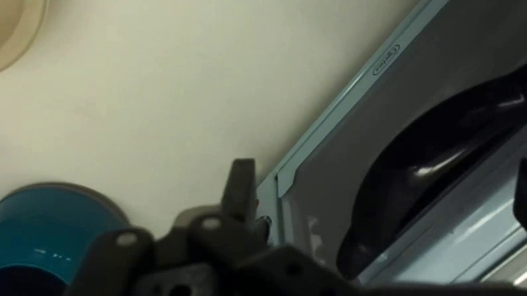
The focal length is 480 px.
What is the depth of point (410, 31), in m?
0.317
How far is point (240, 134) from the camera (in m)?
0.402
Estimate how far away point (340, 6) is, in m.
0.354
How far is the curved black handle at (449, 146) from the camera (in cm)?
19.3
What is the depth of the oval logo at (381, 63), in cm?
31.2
